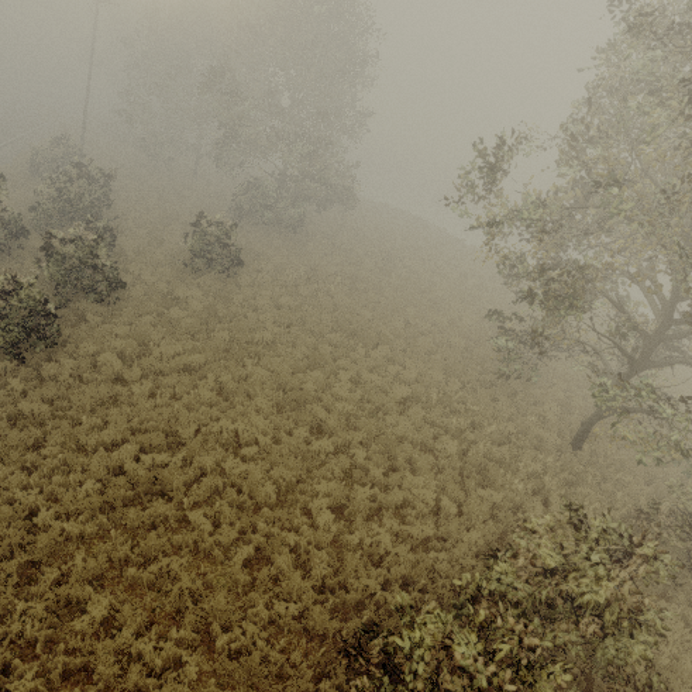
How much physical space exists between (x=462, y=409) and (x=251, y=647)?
9.59 m

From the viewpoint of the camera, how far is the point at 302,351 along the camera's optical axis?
1600 cm

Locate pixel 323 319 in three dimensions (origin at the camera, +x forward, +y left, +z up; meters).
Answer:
(19.62, 1.01, 1.18)

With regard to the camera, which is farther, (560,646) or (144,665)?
(560,646)

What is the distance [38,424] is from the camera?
411 inches

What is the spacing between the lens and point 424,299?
24049 millimetres

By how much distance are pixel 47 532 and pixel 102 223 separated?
13.9 meters

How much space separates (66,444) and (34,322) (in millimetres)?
4369

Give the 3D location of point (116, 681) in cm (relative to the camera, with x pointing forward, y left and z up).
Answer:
(654, 342, -498)

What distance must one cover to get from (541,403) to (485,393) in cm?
302

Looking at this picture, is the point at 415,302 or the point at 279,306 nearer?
the point at 279,306

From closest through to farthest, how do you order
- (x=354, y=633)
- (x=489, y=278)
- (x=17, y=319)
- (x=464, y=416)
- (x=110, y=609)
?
(x=110, y=609), (x=354, y=633), (x=17, y=319), (x=464, y=416), (x=489, y=278)

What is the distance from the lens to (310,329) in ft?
60.1

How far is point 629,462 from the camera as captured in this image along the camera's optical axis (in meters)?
14.9

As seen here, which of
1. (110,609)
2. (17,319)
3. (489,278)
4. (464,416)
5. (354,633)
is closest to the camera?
(110,609)

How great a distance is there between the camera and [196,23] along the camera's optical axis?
110 feet

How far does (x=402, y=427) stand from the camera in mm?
13304

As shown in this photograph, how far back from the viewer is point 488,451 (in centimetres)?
1368

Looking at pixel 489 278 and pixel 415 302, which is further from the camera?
pixel 489 278

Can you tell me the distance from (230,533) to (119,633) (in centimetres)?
241

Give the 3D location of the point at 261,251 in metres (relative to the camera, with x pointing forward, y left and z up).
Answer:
(25.22, 4.81, 5.36)
